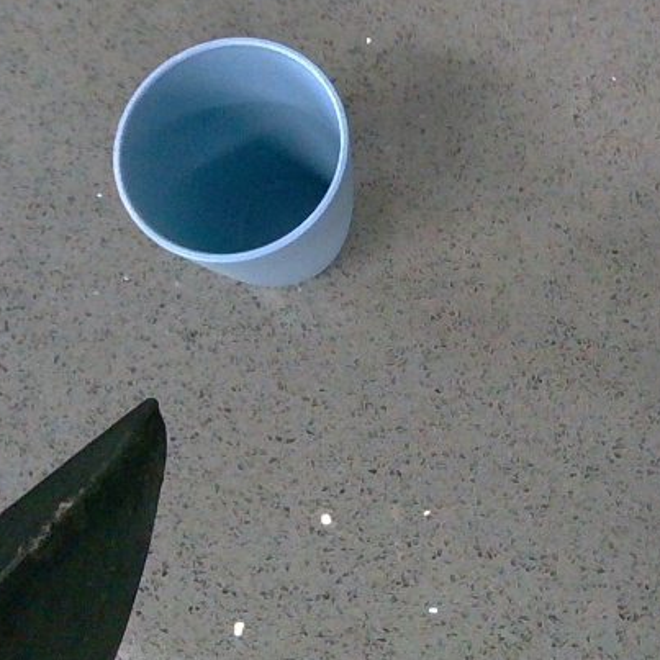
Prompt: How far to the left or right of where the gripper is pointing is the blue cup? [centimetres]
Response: left: 6.5

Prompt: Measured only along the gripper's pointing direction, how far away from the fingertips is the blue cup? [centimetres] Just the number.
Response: 18.7

